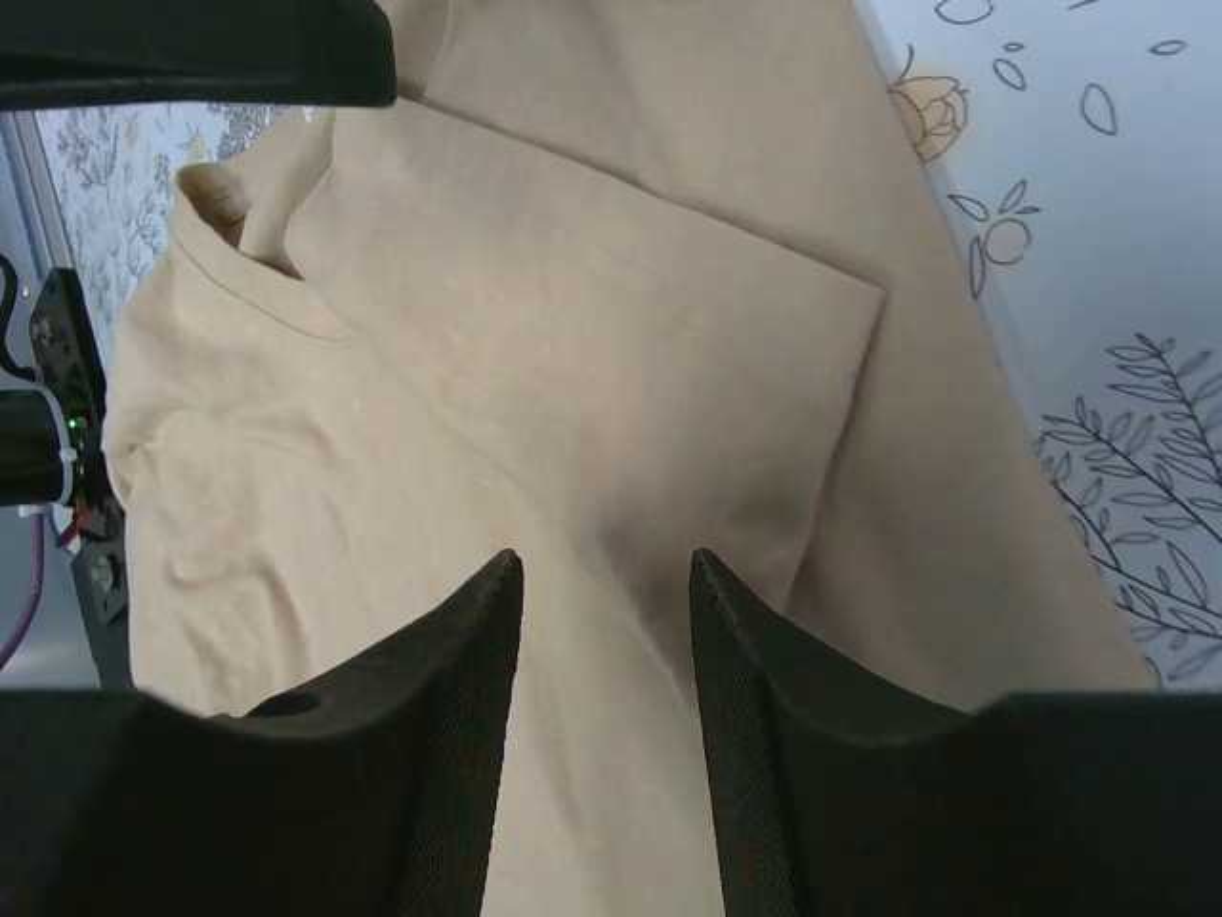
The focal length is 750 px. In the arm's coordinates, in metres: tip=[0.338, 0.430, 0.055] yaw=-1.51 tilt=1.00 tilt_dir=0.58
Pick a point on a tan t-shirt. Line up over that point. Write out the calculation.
Tan t-shirt: pixel (575, 383)
Where the gripper would land: (674, 548)
Error right in the picture ≈ -0.027 m
Error up in the picture ≈ 0.038 m
Picture right, in the arm's axes = (cos(yaw), sin(yaw)) = (cos(-1.51), sin(-1.51)) = (0.061, -0.998)
Picture up, in the arm's axes = (-sin(yaw), cos(yaw)) = (0.998, 0.061)
Move = error right × picture right + error up × picture up = -0.027 × (0.061, -0.998) + 0.038 × (0.998, 0.061) = (0.036, 0.029) m
Target = tip + move = (0.338, 0.430) + (0.036, 0.029) = (0.374, 0.459) m
Length of the move = √(0.036² + 0.029²) = 0.046 m
Lined up before the move (within 0.02 m)? 0.046 ≥ 0.02, so no
